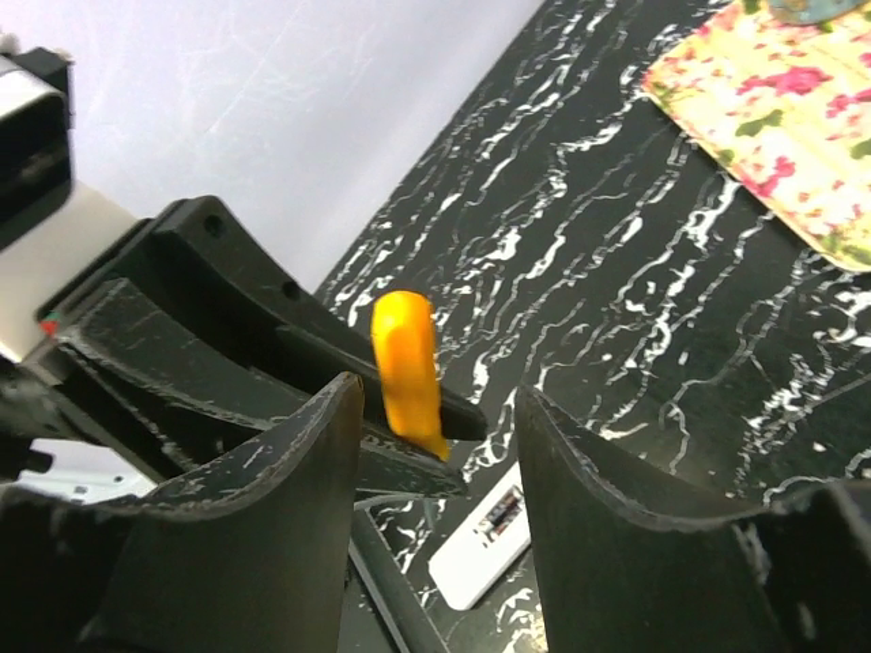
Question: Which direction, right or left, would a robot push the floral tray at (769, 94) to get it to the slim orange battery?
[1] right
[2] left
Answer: 2

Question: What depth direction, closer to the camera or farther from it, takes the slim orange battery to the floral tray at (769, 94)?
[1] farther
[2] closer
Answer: 1

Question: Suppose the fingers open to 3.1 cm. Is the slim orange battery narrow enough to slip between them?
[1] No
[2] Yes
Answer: 2

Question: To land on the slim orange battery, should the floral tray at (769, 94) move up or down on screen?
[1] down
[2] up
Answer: 1

